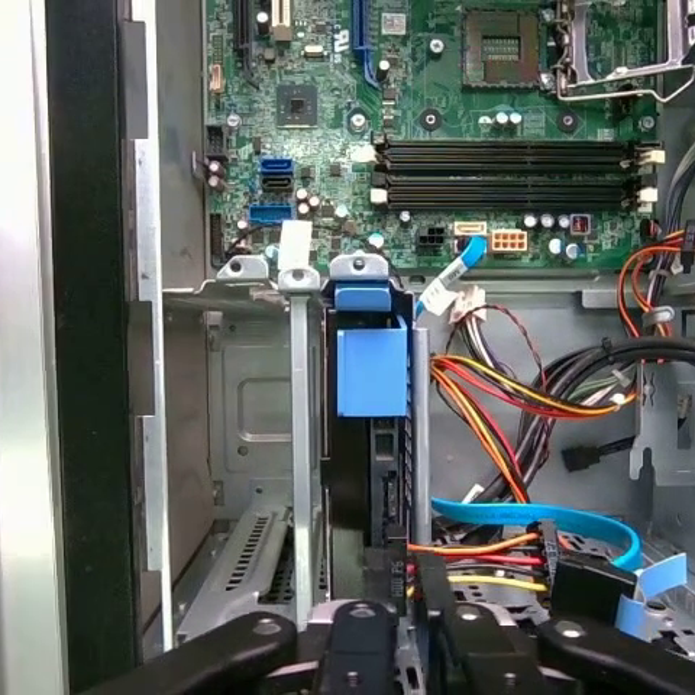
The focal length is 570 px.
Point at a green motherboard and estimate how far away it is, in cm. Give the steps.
Pixel: (317, 83)
Opposite edges: (207, 136), (655, 136)
Size in pixels = 655 - 207 = 448 px
Real size ≈ 24.1 cm
Depth = focal length × real size / size in pixels = 570 × 24.1 / 448 = 30.7 cm
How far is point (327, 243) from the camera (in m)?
0.309
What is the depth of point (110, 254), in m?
0.152
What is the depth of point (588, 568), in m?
0.123
